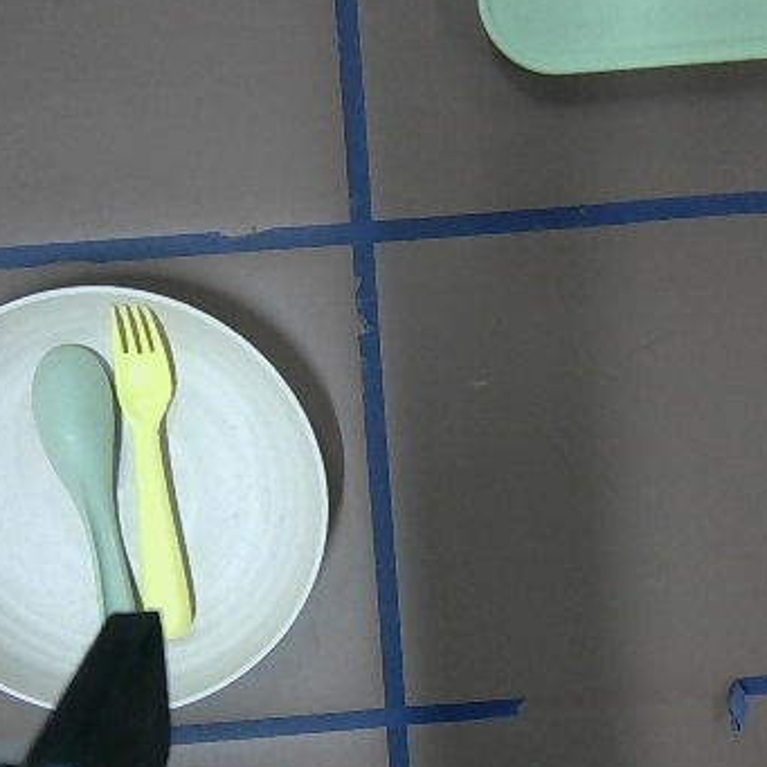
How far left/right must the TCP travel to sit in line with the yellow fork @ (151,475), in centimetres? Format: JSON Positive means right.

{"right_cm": -13.6}

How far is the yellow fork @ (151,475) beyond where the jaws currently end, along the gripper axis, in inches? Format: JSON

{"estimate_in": 12.7}

